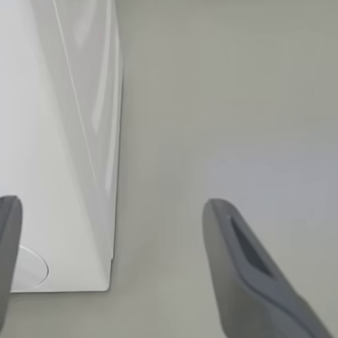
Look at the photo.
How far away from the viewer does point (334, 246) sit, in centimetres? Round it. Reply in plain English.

The distance between the lens and point (334, 246) is 53 centimetres.

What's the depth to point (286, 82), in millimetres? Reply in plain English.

From the lens, point (286, 82) is about 712 millimetres away.

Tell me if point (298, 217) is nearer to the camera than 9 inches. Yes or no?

no

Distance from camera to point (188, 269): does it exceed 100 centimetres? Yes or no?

no

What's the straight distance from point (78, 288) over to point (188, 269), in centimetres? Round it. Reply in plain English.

Measured in 3D, the distance from point (78, 288) to point (188, 269) is 12 centimetres.

